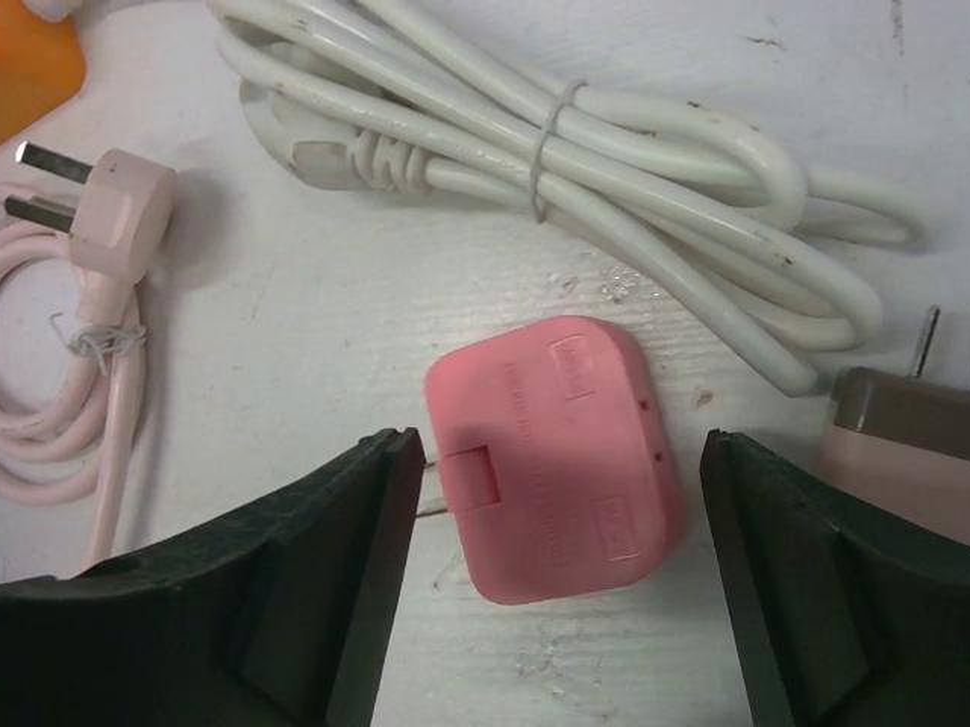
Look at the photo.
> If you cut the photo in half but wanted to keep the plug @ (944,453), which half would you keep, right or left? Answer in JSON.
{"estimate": "right"}
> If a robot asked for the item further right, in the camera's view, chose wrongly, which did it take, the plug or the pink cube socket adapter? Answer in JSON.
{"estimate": "the pink cube socket adapter"}
